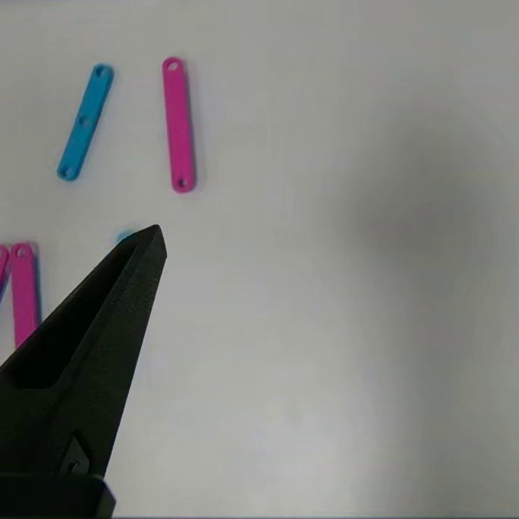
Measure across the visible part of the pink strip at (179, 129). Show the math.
Actual span ≈ 13.0 cm
Edges: (172, 57), (185, 192)
Span in the image = √((185 - 172)² + (192 - 57)²) = 136 px
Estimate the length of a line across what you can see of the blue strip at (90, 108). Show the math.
Actual span ≈ 11.7 cm
Edges: (65, 180), (106, 65)
Span in the image = √((106 - 65)² + (180 - 65)²) = 122 px
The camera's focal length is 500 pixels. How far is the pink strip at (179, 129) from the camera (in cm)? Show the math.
Distance from the camera = focal length · actual span / span in the image = 500 · 13.0 / 136 = 47.8 cm
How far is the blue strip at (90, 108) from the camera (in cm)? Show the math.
Distance from the camera = focal length · actual span / span in the image = 500 · 11.7 / 122 = 48.0 cm
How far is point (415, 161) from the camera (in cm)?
44.6
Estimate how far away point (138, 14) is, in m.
0.48
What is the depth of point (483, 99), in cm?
45.0
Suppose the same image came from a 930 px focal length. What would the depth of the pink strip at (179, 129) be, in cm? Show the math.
Distance from the camera = focal length · actual span / span in the image = 930 · 13.0 / 136 = 88.9 cm
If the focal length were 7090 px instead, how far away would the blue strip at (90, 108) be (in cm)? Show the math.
Distance from the camera = focal length · actual span / span in the image = 7090 · 11.7 / 122 = 679.9 cm
